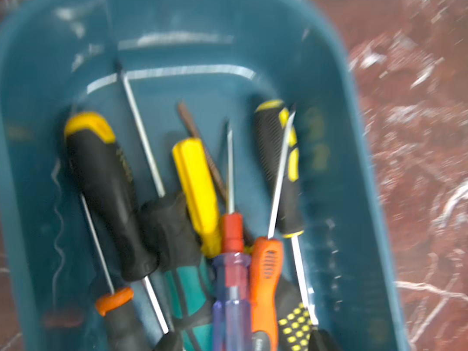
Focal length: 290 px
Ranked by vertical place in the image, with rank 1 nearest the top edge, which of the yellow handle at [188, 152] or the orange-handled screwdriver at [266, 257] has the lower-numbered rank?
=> the yellow handle
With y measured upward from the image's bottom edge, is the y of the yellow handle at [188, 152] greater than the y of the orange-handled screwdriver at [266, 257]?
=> yes
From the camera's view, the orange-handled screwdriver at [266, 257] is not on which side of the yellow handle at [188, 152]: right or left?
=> left
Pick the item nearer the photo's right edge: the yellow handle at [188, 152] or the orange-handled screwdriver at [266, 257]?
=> the orange-handled screwdriver
